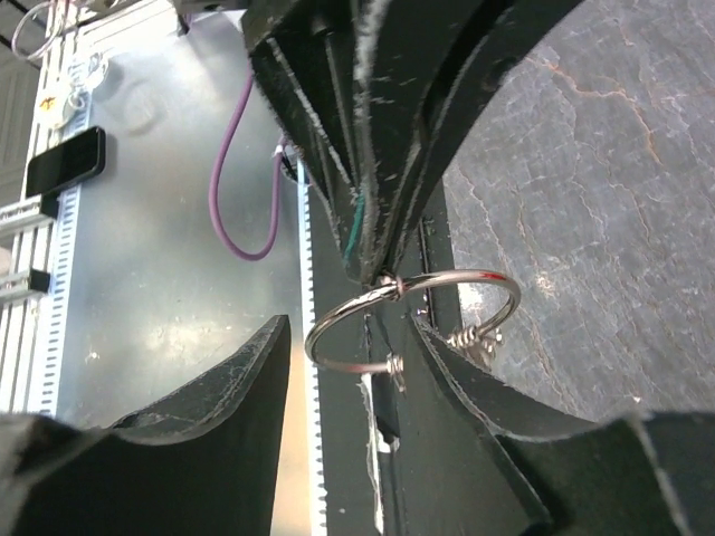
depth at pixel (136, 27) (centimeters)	71.9
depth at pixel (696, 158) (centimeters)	39.9
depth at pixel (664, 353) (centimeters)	37.1
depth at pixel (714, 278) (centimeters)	37.2
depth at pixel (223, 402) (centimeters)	8.2
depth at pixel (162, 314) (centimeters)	55.6
